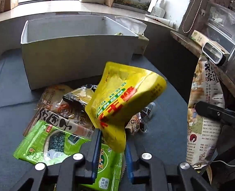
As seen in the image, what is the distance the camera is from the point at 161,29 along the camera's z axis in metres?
0.61

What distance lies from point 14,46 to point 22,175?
466mm

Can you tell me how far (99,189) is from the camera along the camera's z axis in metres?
0.12

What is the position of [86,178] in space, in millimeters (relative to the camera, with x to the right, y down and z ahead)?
(-18, 49, 62)

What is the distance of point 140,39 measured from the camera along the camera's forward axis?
0.45m

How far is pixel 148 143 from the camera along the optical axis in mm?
239

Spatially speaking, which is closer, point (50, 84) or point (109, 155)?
point (109, 155)

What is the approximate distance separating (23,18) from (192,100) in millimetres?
547

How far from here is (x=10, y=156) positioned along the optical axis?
0.14m

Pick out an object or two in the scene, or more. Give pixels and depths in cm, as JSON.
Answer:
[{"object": "white box", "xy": [77, 55], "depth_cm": 26.2}, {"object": "yellow pouch", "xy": [126, 98], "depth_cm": 9.8}]

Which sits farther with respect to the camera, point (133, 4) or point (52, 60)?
point (133, 4)

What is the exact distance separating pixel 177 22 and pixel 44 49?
783mm

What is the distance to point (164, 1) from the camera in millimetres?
657

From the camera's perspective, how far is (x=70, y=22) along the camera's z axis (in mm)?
362

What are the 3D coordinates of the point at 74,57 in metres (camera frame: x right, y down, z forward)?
(-0.094, -0.085, 0.261)

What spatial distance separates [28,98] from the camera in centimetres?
23.4

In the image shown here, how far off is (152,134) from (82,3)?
0.80 m

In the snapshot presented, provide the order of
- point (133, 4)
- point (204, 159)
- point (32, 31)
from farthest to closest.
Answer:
point (133, 4)
point (32, 31)
point (204, 159)
